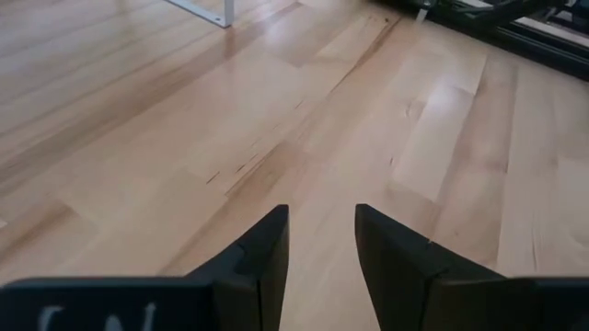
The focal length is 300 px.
1. Where along the depth axis is the spot at pixel <306, 268>, counting from the camera (cm)? Answer in a sentence.
Looking through the camera, the spot at pixel <306, 268> is about 19.2 centimetres away.
2. What's the camera depth reading for the spot at pixel <415, 34> (cm)? Answer in a sentence.
The depth of the spot at pixel <415, 34> is 44.7 centimetres.
3. Is the spot at pixel <97, 153> set back farther from the camera than the spot at pixel <433, 131>? (yes/no)
No.
4. The spot at pixel <499, 251> — depth (cm)? Answer in a sentence.
From the viewpoint of this photo, the spot at pixel <499, 251> is 22.3 centimetres away.
5. How far into the scene is the spot at pixel <347, 97>, counting from the camera (cm)? Answer in a sentence.
The spot at pixel <347, 97> lies at roughly 31.7 centimetres from the camera.
